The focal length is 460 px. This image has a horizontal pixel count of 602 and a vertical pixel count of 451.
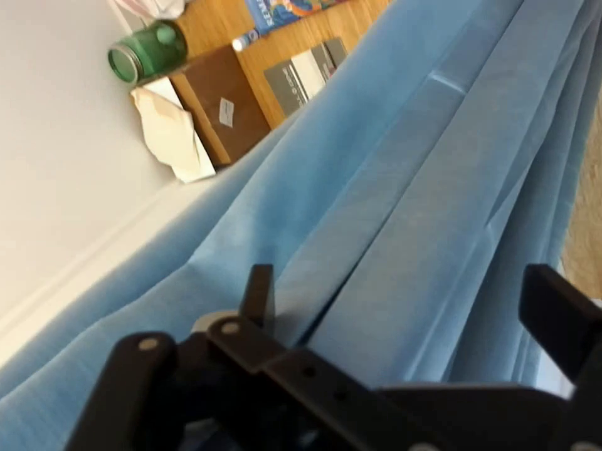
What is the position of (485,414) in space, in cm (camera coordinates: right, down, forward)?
(3.5, 3.6, 8.8)

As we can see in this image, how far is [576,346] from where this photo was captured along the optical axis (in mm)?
126

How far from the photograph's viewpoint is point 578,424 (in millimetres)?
74

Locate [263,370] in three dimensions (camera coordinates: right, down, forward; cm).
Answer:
(-0.8, 2.9, 9.3)

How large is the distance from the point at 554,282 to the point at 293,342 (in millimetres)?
83

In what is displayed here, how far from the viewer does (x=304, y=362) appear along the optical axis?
0.309 ft

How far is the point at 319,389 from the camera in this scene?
8.7 cm

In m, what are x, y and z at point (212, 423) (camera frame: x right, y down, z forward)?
(-0.023, 0.052, 0.121)

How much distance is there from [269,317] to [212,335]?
2.7 centimetres

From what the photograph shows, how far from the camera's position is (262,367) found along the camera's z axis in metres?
0.094

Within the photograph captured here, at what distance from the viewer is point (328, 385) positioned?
8.8 cm

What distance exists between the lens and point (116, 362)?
0.102 meters

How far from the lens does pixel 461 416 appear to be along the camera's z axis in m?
0.087

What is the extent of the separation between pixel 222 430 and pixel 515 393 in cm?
7.2

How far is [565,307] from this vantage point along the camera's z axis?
0.130 metres
